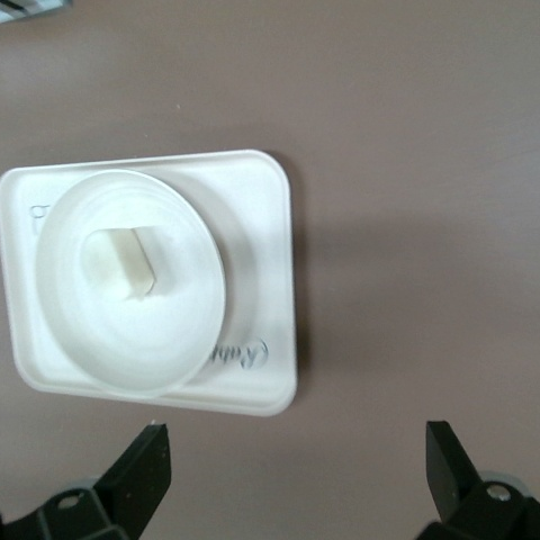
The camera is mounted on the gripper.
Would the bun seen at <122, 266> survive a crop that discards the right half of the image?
yes

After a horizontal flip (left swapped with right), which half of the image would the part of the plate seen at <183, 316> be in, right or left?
right

